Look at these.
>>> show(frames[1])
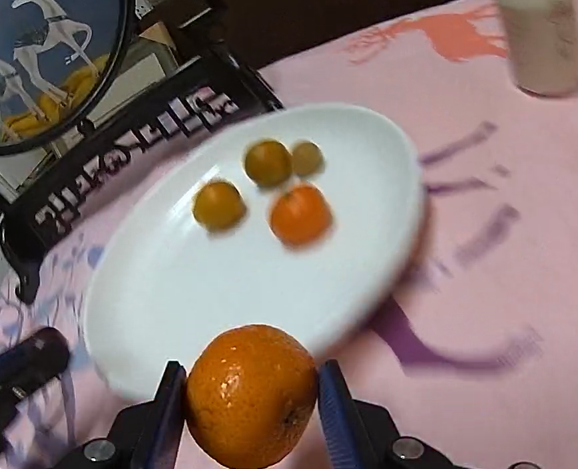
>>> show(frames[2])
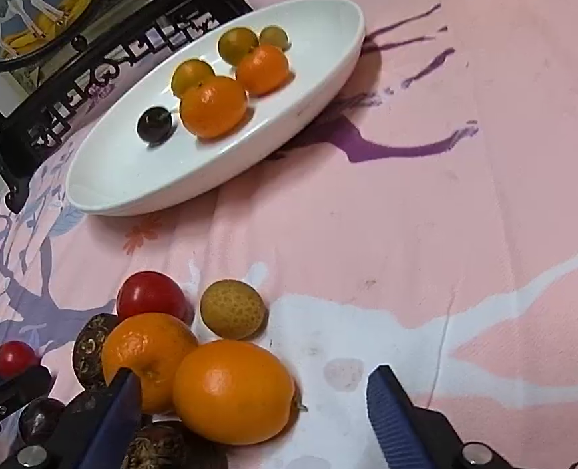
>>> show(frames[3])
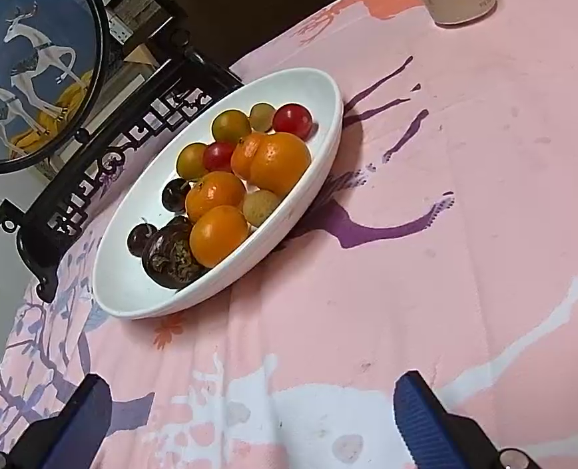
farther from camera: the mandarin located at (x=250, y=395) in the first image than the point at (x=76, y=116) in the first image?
no
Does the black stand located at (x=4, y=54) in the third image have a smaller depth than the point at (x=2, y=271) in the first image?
yes
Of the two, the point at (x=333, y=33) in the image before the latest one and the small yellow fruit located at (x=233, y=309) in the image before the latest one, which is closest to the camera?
small yellow fruit located at (x=233, y=309) in the image before the latest one
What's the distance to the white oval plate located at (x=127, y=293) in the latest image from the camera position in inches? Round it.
12
